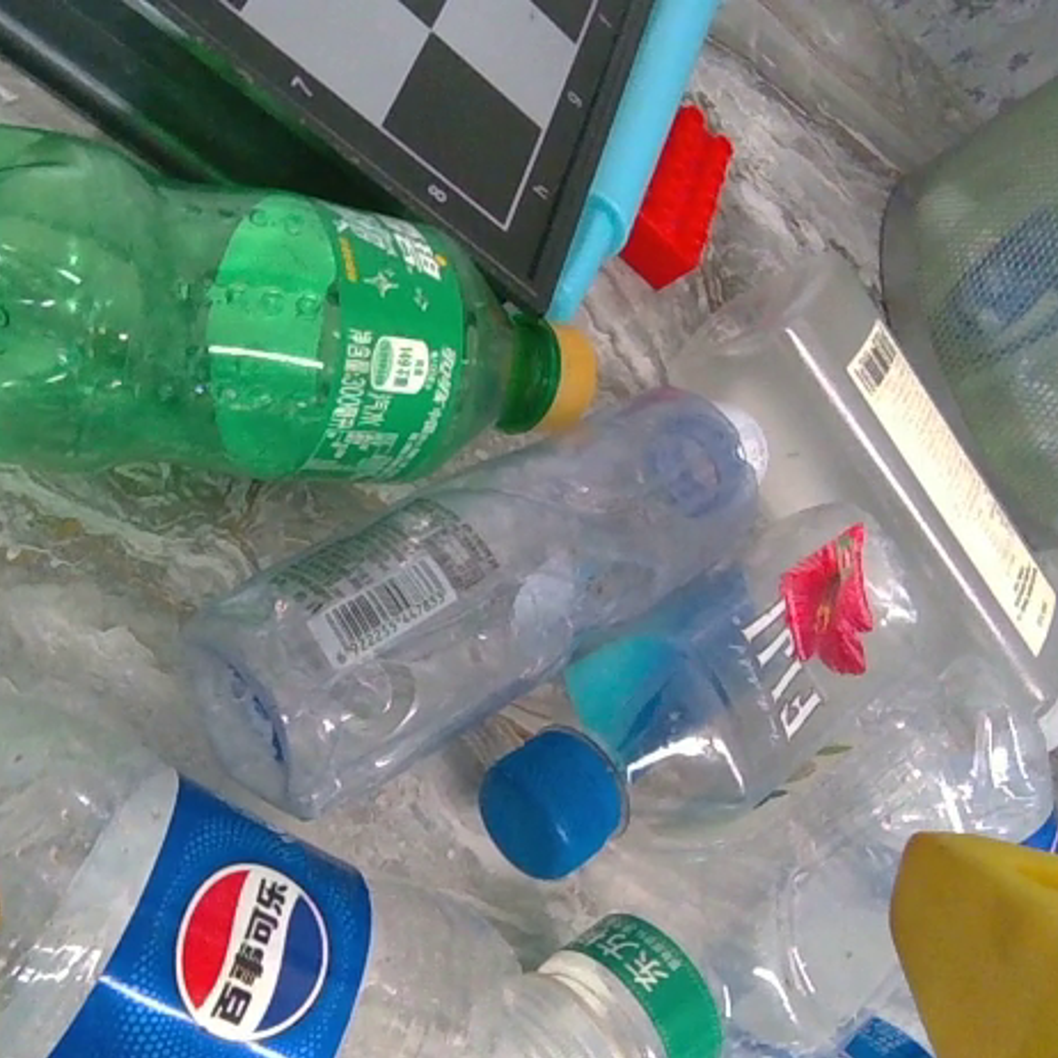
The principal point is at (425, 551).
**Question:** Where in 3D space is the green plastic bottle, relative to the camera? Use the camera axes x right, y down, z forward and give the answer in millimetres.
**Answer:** -51, -40, 153

